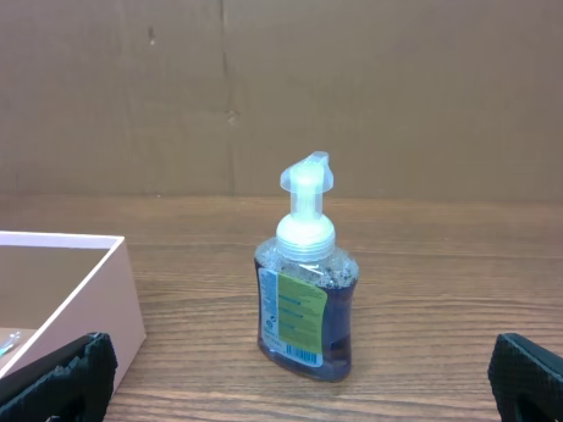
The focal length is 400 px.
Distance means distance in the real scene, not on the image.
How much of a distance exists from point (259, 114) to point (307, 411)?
0.417 metres

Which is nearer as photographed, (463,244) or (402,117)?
(463,244)

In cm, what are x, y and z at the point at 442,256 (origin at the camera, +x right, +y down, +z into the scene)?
(19.6, 5.5, 47.2)

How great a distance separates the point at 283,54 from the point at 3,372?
1.568 ft

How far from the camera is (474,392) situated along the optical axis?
0.297m

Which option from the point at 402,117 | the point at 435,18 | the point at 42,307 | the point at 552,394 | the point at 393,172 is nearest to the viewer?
the point at 552,394

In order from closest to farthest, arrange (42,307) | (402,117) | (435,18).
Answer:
1. (42,307)
2. (435,18)
3. (402,117)

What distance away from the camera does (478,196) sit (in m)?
0.617

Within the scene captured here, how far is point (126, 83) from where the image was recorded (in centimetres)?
57.5

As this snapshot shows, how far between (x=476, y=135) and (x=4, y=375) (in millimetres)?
601

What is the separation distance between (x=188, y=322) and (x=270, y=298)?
116 millimetres

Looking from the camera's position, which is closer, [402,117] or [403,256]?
[403,256]

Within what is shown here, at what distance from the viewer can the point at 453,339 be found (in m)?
0.348

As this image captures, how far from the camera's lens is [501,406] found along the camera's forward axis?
3.48 inches

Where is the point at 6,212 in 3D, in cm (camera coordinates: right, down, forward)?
(-40.5, 0.3, 59.7)

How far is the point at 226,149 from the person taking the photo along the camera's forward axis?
610 millimetres

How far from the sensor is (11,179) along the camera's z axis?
2.151ft

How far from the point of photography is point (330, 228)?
282 millimetres

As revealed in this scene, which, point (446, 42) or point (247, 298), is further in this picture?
point (446, 42)

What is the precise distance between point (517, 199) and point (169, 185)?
0.557 metres

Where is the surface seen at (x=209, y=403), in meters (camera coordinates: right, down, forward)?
(-0.053, 0.143, 0.296)

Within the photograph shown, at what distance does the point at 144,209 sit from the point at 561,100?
62.4 centimetres

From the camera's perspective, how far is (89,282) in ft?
0.866
